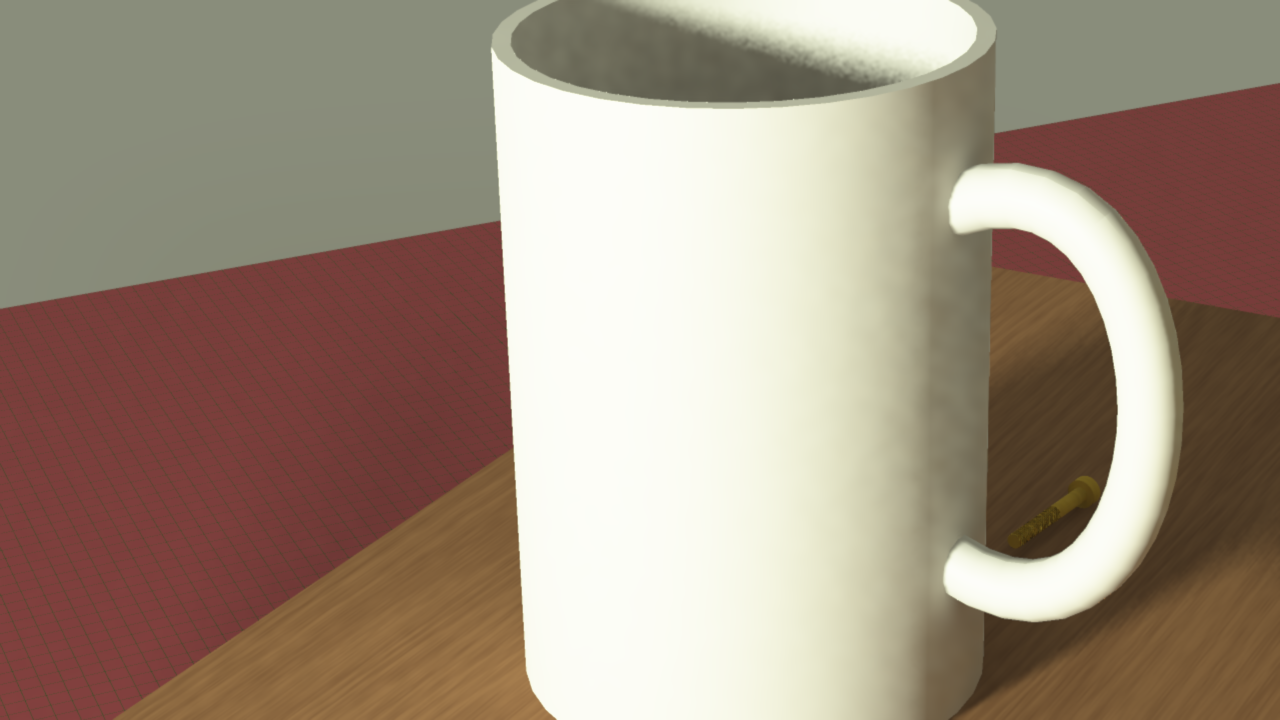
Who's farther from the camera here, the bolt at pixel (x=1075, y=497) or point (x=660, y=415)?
the bolt at pixel (x=1075, y=497)
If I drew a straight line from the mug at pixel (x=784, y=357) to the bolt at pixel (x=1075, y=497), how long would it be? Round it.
13 centimeters
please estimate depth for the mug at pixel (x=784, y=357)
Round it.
40 centimeters
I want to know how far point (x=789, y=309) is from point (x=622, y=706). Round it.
8 centimeters
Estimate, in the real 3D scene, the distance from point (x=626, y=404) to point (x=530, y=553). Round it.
4 centimeters
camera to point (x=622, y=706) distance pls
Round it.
43 centimeters
